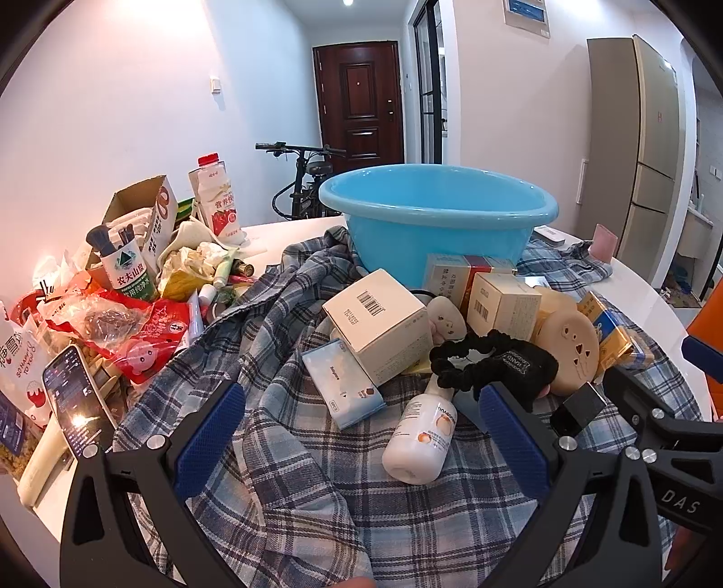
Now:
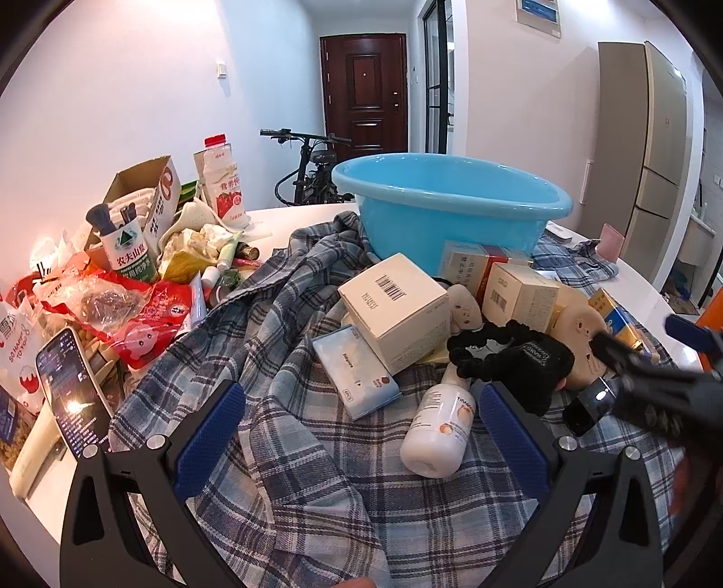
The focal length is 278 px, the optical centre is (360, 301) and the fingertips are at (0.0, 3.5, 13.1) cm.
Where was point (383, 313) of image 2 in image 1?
[364, 328]
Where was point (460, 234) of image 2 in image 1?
[444, 247]
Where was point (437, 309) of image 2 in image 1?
[416, 322]
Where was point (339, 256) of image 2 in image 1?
[328, 271]
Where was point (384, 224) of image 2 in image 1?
[371, 239]
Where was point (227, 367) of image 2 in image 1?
[222, 381]
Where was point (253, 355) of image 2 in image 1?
[246, 370]
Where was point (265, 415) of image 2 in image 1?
[256, 426]
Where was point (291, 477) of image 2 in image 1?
[280, 483]
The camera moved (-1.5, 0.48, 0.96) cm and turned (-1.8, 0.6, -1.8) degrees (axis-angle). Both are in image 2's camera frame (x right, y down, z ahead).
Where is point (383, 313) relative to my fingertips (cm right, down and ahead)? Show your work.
In image 1: (364, 328)
Lens distortion: small
Corrected for the turn = (364, 328) rotated by (1.8, -0.6, 1.8) degrees = (360, 319)
Shift in x = 360 - 383 = -23 px
Pixels from centre = 360 - 360 = 0 px
Depth = (focal length · move right - pixels from centre · move ahead) / shift = (278 · (-1.5) - 0 · 0.96) / (-23) = (-417 - 0) / (-23) = -417 / (-23) = 18.1 cm
Right of the camera = (x - centre x) · depth / focal length = (383 - 360) · 18.1 / 278 = 1.5 cm
Down from the camera = (y - centre y) · depth / focal length = (313 - 301) · 18.1 / 278 = 0.8 cm
From the fingertips = (right, down, depth) - fingertips = (1.5, 0.8, 18.1) - (0.0, 3.5, 13.1) = (1.5, -2.7, 5.0) cm
Between the fingers? no
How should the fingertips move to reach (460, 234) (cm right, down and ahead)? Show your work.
In image 1: (444, 247)
Lens distortion: too large to triangulate
Estimated depth ≈ 23.4 cm
Right of the camera ≈ 9.0 cm
Down from the camera ≈ -6.1 cm
From the fingertips = (right, down, depth) - fingertips = (9.0, -6.1, 23.4) - (0.0, 3.5, 13.1) = (9.0, -9.6, 10.3) cm
Between the fingers? no
